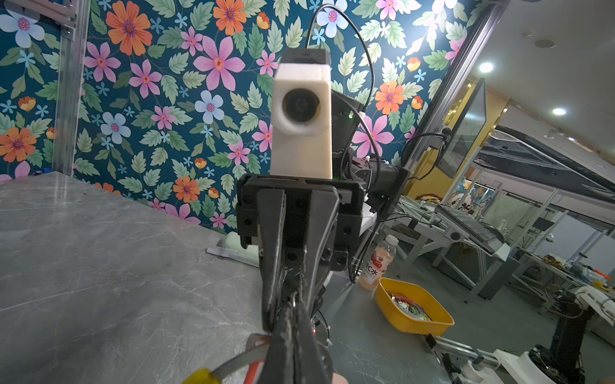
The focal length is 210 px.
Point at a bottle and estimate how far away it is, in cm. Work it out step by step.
Position in the image: (377, 262)
Edges: (365, 288), (393, 236)
Span in pixels = sqrt((393 - 365)^2 + (288 - 236)^2) = 59 px
True span ≈ 19.8 cm
Distance from the camera = focal length * true span / span in pixels = 210 * 19.8 / 59 = 70.5 cm
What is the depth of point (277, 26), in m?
0.59
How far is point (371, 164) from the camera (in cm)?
35.9
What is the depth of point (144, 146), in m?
0.69
